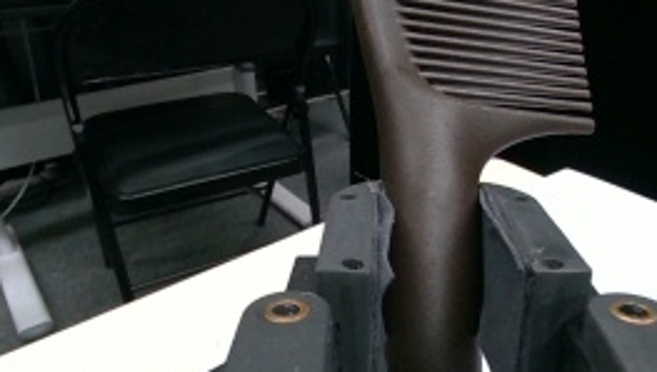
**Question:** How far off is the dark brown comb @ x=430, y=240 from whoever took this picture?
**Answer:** It's roughly 0.099 meters from the lens.

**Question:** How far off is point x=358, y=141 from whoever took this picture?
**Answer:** It's roughly 1.528 meters from the lens.

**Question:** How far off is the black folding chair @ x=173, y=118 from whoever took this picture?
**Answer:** It's roughly 1.255 meters from the lens.

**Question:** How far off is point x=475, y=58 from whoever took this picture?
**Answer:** It's roughly 0.114 meters from the lens.

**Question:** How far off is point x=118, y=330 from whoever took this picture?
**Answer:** It's roughly 0.382 meters from the lens.

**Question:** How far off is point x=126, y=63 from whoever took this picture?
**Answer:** It's roughly 0.946 meters from the lens.

